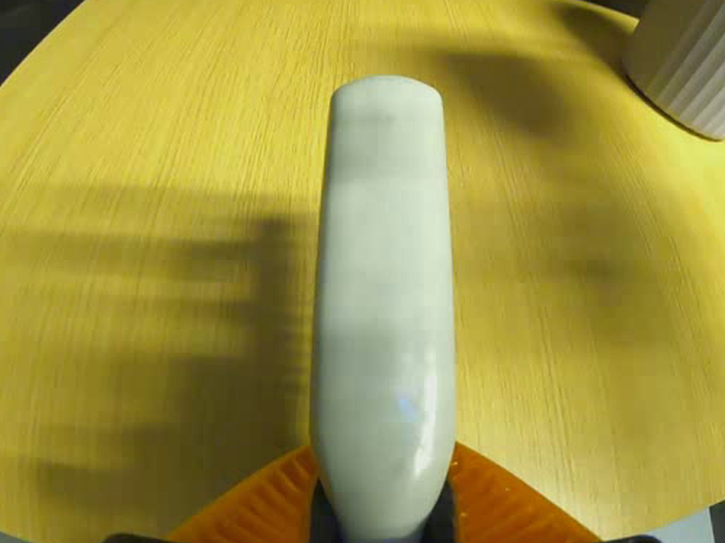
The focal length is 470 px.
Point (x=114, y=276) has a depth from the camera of 23.9 cm.
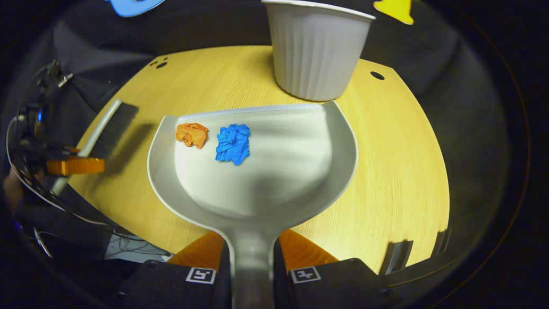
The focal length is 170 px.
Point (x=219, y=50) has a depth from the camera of 41.9 cm.
